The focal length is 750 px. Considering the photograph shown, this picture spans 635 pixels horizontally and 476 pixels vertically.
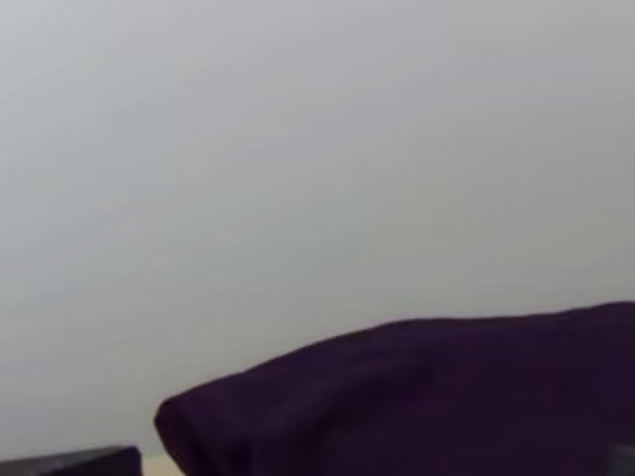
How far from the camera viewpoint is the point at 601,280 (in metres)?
0.674

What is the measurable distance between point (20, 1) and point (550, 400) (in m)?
0.582

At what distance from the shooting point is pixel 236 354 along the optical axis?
0.679m

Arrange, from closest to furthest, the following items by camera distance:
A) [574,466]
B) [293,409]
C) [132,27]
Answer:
1. [574,466]
2. [293,409]
3. [132,27]

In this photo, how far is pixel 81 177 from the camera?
66.2cm

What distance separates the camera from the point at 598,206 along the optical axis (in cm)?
66.7

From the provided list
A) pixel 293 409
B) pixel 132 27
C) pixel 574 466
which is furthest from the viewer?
pixel 132 27

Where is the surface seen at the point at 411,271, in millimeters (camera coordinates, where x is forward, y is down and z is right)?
(673, 30, 84)

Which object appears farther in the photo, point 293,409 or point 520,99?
point 520,99

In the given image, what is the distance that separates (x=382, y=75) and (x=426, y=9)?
72mm

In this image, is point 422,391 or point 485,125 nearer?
point 422,391

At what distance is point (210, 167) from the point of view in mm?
662

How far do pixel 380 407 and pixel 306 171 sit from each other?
13.25 inches

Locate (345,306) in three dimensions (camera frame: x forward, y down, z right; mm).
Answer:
(675, 62, 25)

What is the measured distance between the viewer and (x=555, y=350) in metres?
0.369

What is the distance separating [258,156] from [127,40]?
16.1 cm

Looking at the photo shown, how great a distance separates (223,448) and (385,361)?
0.097m

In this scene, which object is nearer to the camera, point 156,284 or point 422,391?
point 422,391

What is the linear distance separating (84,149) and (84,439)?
10.86 inches

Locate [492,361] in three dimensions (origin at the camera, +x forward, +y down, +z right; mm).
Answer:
(376, 63, 90)

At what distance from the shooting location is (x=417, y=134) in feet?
2.164

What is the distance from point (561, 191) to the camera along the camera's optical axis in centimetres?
66.6

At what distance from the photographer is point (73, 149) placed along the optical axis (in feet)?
2.163
